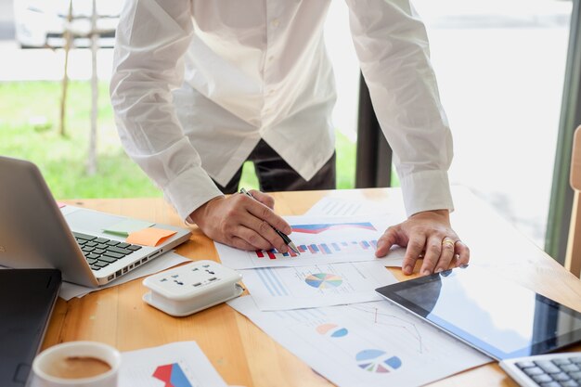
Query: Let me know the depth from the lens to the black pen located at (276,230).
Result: Around 162 cm.
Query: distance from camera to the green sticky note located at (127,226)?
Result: Around 167 cm.
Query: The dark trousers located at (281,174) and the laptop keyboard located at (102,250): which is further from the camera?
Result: The dark trousers.
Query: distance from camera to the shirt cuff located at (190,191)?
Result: Around 169 cm.
